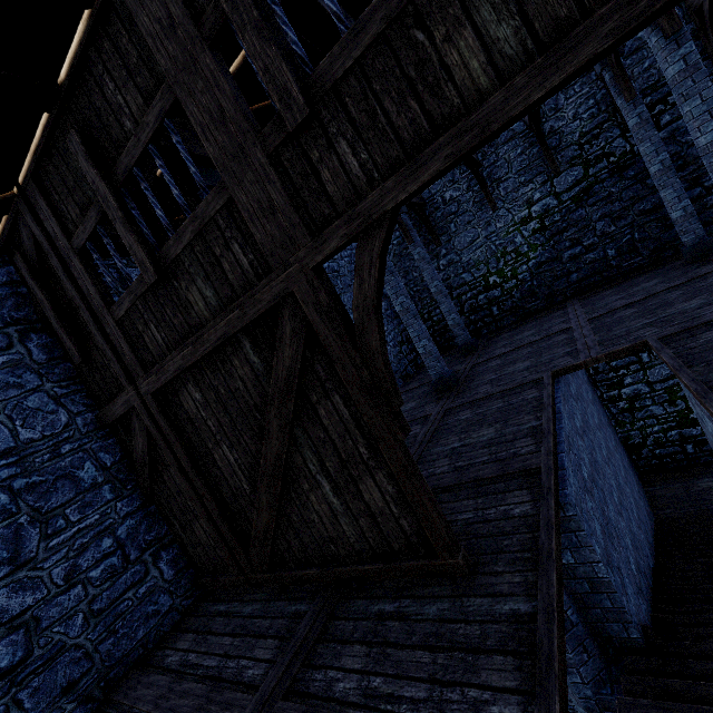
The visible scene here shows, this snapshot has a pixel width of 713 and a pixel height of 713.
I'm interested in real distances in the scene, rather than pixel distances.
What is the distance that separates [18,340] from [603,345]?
9.45 meters

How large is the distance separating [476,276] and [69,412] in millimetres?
12667

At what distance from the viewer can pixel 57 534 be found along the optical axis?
4.48m

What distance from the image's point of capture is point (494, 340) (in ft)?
39.5

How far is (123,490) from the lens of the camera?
17.0ft

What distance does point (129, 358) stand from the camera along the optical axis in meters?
4.40

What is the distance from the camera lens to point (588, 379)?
12.4 metres

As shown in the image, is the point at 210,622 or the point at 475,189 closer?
the point at 210,622

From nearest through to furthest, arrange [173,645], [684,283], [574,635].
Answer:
[574,635], [173,645], [684,283]

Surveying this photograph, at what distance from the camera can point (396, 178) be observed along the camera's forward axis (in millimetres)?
2346

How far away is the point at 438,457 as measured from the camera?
5781 mm

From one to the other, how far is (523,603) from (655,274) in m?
10.3

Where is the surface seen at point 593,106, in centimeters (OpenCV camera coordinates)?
(706, -745, 1062)

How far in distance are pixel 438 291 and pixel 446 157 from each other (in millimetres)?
9857

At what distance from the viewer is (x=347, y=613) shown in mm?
3531

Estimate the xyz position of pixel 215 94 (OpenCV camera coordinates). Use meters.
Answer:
(-1.10, -2.04, 2.77)

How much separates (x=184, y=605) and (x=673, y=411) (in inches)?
587

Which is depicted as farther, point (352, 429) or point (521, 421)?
point (521, 421)

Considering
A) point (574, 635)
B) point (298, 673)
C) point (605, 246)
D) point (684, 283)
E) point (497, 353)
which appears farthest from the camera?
point (605, 246)

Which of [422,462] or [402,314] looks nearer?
[422,462]

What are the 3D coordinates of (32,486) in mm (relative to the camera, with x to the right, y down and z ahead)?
(-4064, 1630, 4477)

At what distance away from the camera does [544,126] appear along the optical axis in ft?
37.0

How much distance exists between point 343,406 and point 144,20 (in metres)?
3.54
